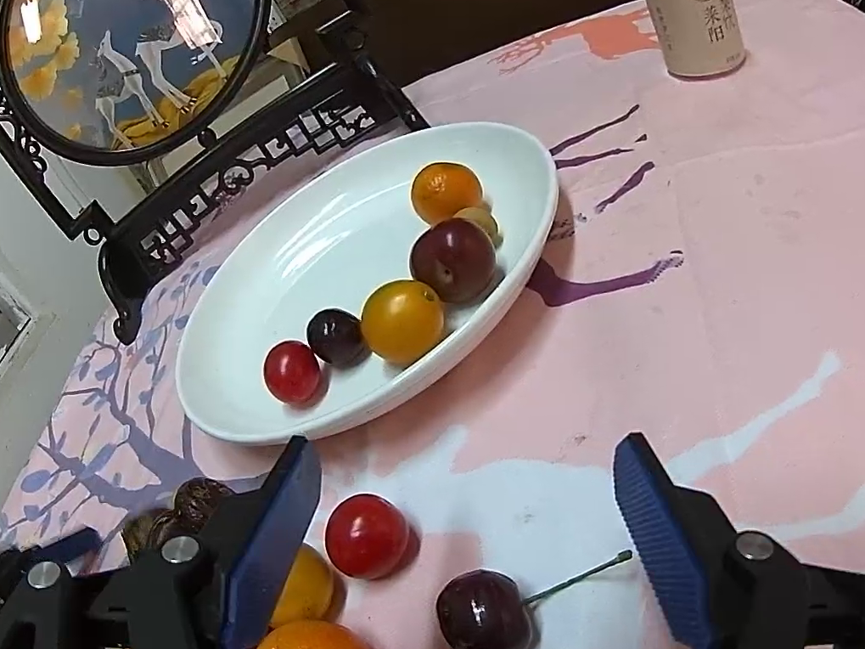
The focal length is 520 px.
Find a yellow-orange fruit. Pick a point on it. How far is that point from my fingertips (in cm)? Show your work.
Where the fingertips would meet: pixel (475, 454), depth ≈ 12.9 cm
Yellow-orange fruit: pixel (403, 320), depth ≈ 22.1 cm
Ahead = object depth - fingertip depth = 22.1 - 12.9 = 9.2 cm
Right of the fingertips ≈ -3.0 cm
Down from the fingertips ≈ -3.2 cm
Straight-line distance = √(ahead² + right² + down²) = √(9.2² + (-3.0)² + (-3.2)²) = 10.2 cm
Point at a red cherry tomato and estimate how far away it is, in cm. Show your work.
Location: (291, 371)
Edge pixels: (273, 347), (313, 404)
Size in the image = √((313 - 273)² + (404 - 347)²) = 70 px
Physical size ≈ 3.4 cm
Depth = focal length · physical size / size in the image = 520 · 3.4 / 70 = 25.3 cm
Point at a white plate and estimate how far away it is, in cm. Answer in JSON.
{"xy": [273, 282], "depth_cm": 36.0}
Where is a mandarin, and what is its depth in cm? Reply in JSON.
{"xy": [445, 190], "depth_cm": 28.4}
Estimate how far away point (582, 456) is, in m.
0.179
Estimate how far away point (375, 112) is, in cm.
50.2
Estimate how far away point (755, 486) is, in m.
0.139
